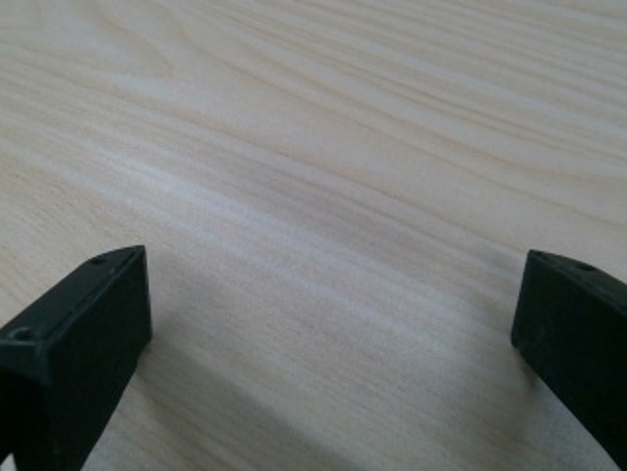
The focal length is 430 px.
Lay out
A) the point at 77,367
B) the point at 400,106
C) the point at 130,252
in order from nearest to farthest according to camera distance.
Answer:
the point at 77,367, the point at 130,252, the point at 400,106

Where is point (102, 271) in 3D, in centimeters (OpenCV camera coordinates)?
(-3.8, 0.6, 7.4)

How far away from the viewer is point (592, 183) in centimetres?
12.9

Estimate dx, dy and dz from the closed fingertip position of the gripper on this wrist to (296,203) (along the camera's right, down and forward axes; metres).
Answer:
(-0.007, -0.016, 0.009)

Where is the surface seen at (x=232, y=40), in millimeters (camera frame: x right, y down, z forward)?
(-29, -70, 151)

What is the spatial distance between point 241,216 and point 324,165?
2.9 cm

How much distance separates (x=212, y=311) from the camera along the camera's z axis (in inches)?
4.21

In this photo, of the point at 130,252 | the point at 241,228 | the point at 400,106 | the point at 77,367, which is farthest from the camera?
the point at 400,106

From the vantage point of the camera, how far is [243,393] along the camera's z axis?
99mm

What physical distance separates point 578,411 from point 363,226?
0.208ft

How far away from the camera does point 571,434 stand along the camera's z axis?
0.10 meters

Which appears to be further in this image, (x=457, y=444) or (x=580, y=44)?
(x=580, y=44)

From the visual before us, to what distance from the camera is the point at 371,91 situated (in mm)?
142

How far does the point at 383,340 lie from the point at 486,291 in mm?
31

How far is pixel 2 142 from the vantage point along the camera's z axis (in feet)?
0.41

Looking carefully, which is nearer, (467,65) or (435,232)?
(435,232)

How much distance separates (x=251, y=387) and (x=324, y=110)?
0.09 meters

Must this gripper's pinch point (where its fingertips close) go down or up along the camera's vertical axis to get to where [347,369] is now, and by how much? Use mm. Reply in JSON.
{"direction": "down", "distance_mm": 26}

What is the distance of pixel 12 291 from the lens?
0.11 m

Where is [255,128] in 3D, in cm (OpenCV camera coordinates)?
(-1.8, -3.4, 13.3)

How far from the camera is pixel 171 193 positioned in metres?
0.12

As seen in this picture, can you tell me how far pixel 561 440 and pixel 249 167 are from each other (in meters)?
0.10

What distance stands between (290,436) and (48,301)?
5.9 centimetres

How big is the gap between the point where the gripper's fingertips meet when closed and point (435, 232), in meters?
0.03

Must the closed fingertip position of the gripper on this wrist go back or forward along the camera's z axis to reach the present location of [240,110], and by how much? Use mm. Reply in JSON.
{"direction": "forward", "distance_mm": 24}

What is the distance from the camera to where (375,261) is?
0.377 feet

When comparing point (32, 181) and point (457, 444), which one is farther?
point (32, 181)
